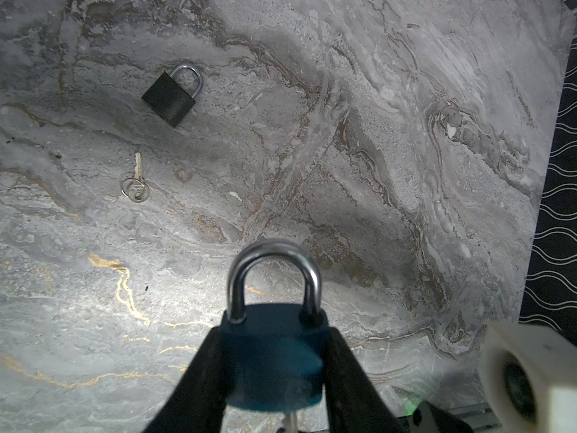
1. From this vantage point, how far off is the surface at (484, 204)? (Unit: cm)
41.3
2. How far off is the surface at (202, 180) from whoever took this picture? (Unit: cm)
22.0
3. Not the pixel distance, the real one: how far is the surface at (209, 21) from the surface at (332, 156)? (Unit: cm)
17.3
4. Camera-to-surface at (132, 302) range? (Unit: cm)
20.7
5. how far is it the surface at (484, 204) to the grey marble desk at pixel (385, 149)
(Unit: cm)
23.0
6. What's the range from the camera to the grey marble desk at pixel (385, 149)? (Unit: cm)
31.1
